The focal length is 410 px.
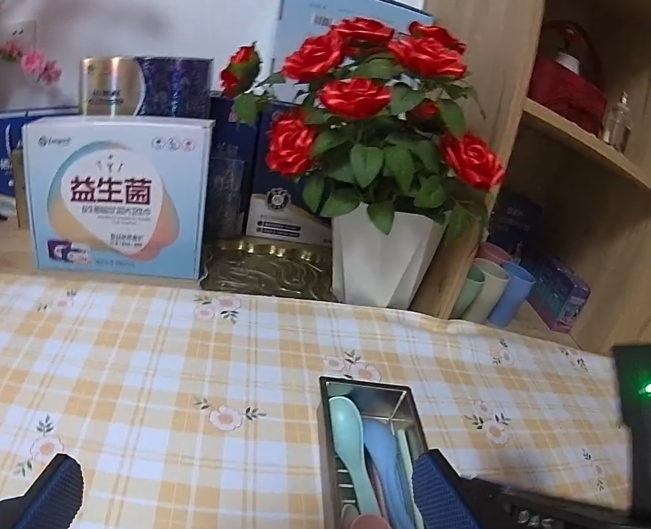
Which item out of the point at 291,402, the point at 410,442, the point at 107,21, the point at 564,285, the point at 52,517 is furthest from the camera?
the point at 564,285

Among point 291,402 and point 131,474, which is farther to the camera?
point 291,402

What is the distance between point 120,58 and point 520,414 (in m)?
0.760

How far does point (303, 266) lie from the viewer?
28.35 inches

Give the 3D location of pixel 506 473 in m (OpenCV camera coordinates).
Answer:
(0.207, 0.210, 0.372)

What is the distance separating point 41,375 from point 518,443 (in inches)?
21.14

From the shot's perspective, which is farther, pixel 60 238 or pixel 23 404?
pixel 60 238

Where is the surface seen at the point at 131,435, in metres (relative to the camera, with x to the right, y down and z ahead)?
(-0.166, 0.146, 0.303)

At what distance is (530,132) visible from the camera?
2.721 ft

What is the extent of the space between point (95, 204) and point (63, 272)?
13.1 centimetres

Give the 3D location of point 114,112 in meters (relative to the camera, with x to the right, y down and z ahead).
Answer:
(-0.317, -0.256, 0.562)

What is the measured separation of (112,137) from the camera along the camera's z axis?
480mm

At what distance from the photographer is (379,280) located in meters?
0.565

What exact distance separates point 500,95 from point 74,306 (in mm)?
606

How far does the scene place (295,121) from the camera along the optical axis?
466 millimetres

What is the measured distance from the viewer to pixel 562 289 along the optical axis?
0.761 meters

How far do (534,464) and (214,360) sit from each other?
0.391 m

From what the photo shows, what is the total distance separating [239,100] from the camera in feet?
1.529

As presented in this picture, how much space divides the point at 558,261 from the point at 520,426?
0.511m

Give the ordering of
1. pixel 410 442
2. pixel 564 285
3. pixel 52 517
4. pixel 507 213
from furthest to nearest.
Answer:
pixel 507 213
pixel 564 285
pixel 410 442
pixel 52 517

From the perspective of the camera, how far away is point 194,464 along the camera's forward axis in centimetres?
29.7

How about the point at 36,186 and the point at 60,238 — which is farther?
the point at 60,238

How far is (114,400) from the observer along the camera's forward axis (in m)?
0.329
